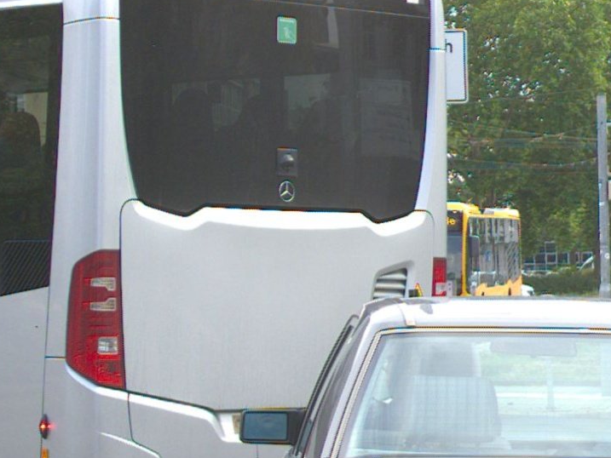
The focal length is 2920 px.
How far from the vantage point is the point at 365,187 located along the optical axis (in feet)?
49.7

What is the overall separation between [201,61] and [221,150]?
1.50 feet

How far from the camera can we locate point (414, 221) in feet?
50.8

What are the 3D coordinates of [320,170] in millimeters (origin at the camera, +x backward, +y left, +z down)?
(-14900, -78, -294)

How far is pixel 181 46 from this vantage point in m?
14.3

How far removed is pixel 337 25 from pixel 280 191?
37.1 inches

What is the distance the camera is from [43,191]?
15.1m

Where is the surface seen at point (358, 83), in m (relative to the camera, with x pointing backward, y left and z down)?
(-15.12, -0.27, -0.74)

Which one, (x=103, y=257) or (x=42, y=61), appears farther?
(x=42, y=61)

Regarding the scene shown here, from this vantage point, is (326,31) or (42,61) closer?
(326,31)

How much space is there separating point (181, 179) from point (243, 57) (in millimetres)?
676

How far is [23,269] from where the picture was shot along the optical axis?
14.9 m

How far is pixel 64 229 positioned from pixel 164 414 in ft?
3.51

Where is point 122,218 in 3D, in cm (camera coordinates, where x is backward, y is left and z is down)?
(-1423, 89, -5)

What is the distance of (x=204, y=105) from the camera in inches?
570

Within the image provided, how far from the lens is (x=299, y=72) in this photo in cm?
1475

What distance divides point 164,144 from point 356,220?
1.22 m

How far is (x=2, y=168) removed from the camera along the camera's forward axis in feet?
58.0

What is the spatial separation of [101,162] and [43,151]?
95 centimetres

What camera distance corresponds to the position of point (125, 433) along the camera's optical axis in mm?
14181

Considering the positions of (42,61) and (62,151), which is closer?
(62,151)
